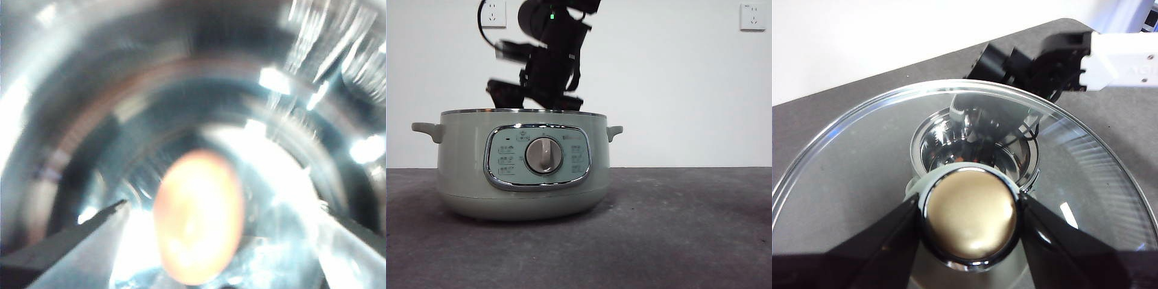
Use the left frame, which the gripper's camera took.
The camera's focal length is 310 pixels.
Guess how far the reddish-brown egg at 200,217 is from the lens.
The estimated depth of the reddish-brown egg at 200,217 from the camera is 0.135 m.
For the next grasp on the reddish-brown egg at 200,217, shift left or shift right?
To bring the tool in line with the reddish-brown egg at 200,217, nudge it left.
